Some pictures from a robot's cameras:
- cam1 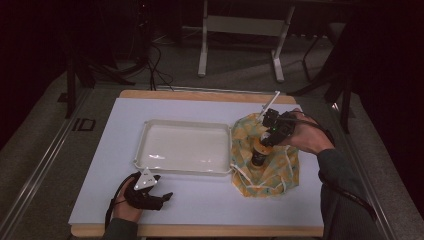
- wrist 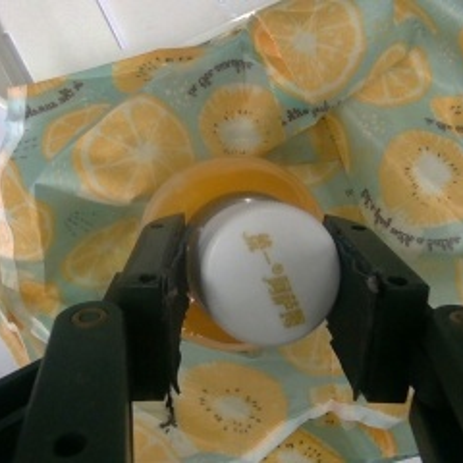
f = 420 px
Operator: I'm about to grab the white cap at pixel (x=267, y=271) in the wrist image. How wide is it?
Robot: 0.032 metres
